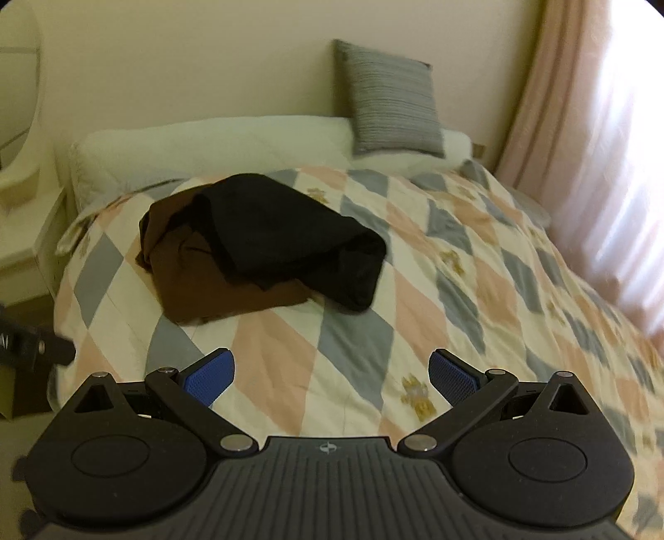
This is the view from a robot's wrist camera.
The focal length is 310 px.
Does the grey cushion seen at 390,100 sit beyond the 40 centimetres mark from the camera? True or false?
true
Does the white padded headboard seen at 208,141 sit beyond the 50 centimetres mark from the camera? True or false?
true
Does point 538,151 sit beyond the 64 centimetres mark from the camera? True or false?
true
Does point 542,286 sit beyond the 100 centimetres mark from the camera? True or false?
false
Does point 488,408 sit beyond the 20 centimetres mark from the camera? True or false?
false
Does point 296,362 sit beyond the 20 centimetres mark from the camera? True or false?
true
